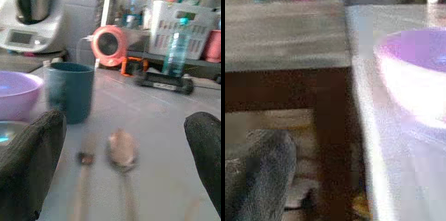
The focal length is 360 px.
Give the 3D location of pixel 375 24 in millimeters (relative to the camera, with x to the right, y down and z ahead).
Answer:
(71, -152, 639)

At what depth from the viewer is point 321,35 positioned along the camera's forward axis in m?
0.57

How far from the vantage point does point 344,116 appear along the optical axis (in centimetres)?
55.6

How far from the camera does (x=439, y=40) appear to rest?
359mm

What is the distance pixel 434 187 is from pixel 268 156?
17.8 centimetres

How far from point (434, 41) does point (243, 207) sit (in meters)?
0.33

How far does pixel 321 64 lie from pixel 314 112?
87 millimetres

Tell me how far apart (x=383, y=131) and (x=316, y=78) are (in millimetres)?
232

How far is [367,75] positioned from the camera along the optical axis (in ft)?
1.38

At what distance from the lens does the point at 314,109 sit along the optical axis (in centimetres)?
55.0

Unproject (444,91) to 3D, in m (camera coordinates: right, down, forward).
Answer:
(0.080, -0.014, 0.256)

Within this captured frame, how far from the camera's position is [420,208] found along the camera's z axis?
0.713 ft

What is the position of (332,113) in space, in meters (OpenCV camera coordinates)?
(-0.003, 0.004, 0.552)

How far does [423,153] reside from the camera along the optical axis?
0.27 m

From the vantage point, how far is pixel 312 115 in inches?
21.89

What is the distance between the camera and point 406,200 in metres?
0.23

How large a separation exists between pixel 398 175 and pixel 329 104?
0.30 meters
